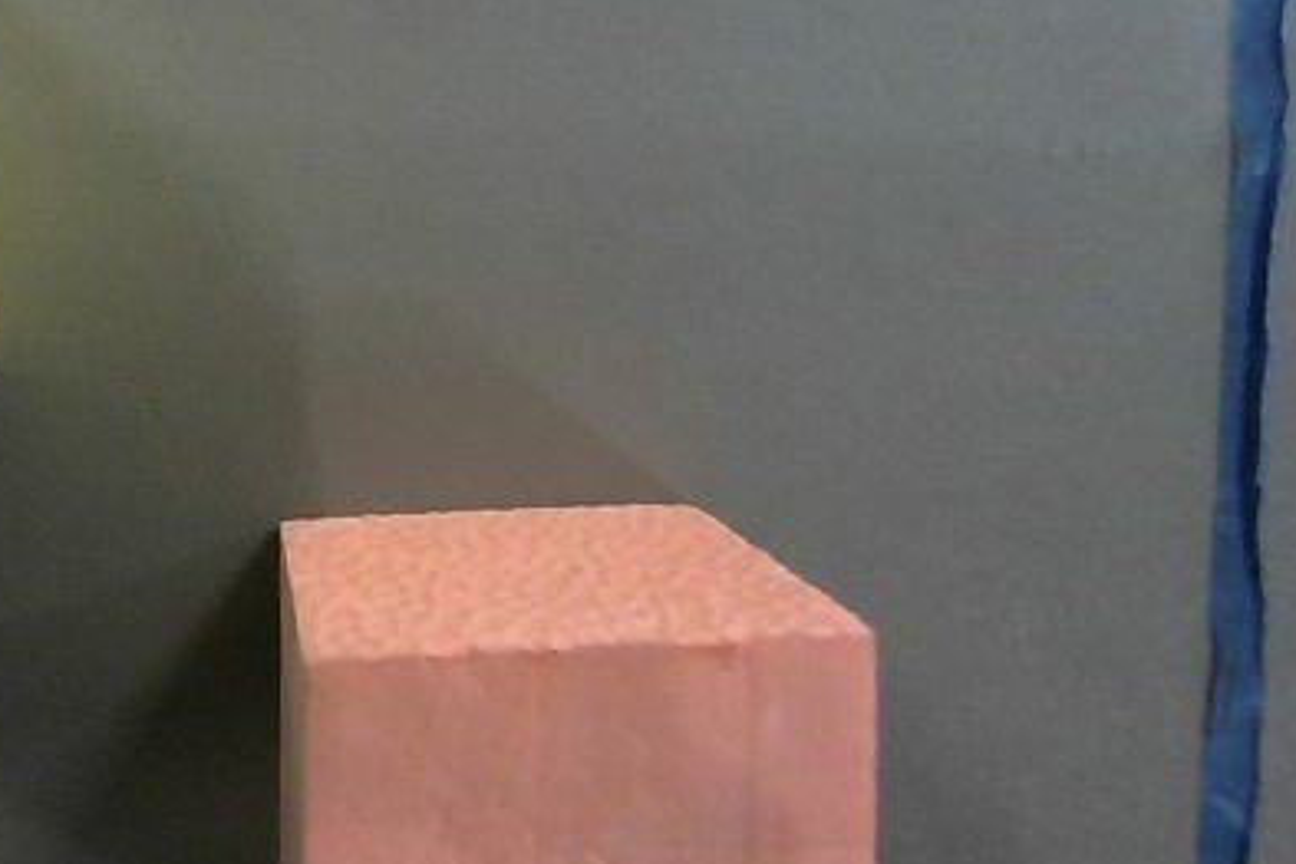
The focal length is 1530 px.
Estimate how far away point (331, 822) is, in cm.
14.8
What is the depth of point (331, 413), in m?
0.21
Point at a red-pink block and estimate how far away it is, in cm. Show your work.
Pixel: (582, 723)
Endpoints: (285, 774), (872, 774)
Span in pixels = 872 − 285 = 587 px
Real span ≈ 5.9 cm
Distance = focal length × real span ÷ span in pixels = 1530 × 5.9 ÷ 587 = 15.4 cm
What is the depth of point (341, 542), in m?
0.20
